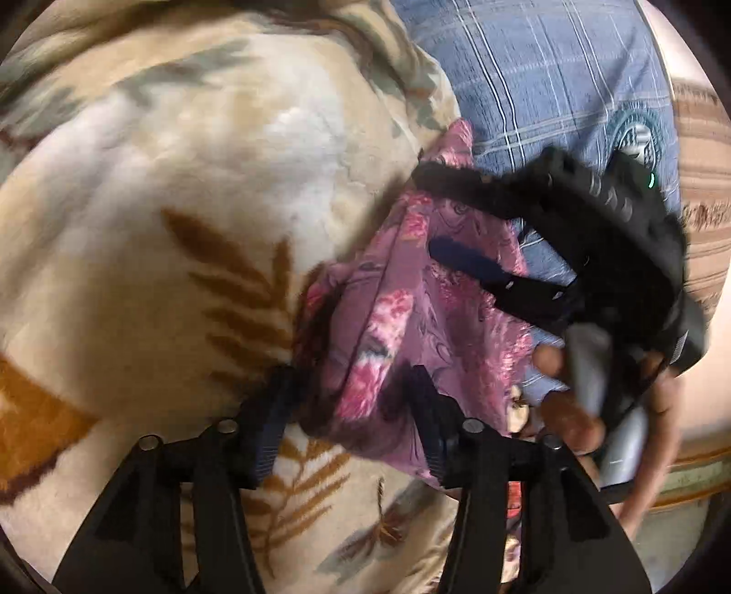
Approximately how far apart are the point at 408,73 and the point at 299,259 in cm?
20.3

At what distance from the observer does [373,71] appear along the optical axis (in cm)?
15.3

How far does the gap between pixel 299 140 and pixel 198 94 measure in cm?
5.0

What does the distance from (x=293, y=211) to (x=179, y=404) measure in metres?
0.09

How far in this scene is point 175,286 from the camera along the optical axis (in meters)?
0.08

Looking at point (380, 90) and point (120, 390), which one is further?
point (380, 90)

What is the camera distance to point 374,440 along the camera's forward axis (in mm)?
104

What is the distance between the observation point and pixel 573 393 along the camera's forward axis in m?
0.10

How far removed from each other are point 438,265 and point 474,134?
21.5cm

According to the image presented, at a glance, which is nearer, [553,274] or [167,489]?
[167,489]

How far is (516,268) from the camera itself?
0.597 feet

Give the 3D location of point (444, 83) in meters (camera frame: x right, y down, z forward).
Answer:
(0.097, -0.231, 0.225)

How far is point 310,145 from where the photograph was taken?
0.11m

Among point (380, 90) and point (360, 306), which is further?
point (380, 90)

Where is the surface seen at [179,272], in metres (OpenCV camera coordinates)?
(-0.061, -0.009, 0.085)

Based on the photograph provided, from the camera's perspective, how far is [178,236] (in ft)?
0.27

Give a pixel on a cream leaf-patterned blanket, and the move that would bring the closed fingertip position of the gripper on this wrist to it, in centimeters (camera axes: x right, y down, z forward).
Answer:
[183, 183], offset (-6.0, -7.5, -5.1)

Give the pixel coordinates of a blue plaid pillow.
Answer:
(548, 82)

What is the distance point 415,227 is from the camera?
0.452 ft
